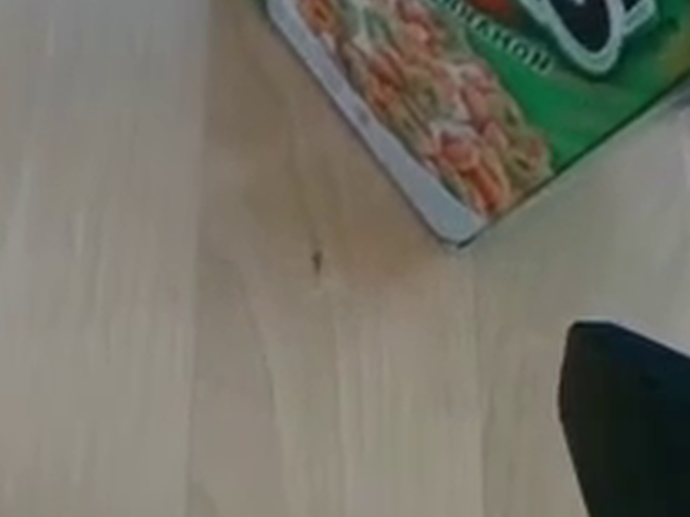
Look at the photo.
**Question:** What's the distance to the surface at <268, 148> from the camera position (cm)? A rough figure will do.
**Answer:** 19 cm.

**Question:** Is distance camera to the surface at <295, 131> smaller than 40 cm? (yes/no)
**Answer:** Yes.

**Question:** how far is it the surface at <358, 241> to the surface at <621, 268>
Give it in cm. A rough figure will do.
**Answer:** 5 cm.

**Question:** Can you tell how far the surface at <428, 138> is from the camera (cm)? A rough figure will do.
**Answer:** 17 cm.

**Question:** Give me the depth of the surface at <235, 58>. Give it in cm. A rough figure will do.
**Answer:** 19 cm.

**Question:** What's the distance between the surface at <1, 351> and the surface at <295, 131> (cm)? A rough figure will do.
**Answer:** 6 cm.

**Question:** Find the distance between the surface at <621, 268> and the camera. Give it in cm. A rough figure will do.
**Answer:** 20 cm.

